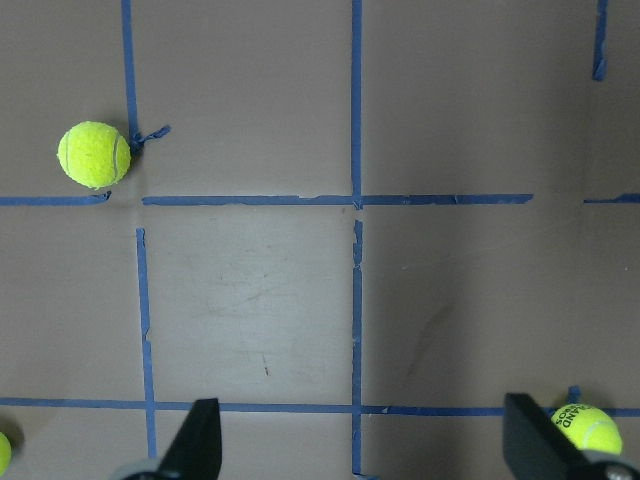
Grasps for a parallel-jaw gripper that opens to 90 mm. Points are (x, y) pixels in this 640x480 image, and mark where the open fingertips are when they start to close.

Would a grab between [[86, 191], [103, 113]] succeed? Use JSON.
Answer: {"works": true}

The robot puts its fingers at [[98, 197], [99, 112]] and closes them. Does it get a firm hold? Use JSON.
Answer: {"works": true}

